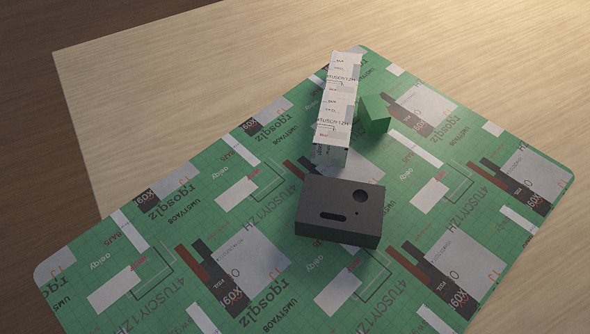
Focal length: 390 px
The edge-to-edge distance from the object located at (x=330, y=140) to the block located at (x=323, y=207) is 1.8 inches.
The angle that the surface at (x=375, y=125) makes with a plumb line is 0°.
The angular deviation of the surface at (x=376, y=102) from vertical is 90°.
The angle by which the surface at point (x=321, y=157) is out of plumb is 0°.
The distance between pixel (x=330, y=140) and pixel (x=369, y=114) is 3.7 inches.
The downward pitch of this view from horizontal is 55°.
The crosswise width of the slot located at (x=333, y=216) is 0.4 inches.
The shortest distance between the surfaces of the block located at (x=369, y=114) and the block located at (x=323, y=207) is 4.7 inches.
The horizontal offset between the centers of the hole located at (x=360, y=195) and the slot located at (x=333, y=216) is 2.0 inches.
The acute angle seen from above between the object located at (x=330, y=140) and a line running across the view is 79°.
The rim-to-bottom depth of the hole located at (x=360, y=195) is 0.4 inches.
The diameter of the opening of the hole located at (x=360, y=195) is 0.8 inches.
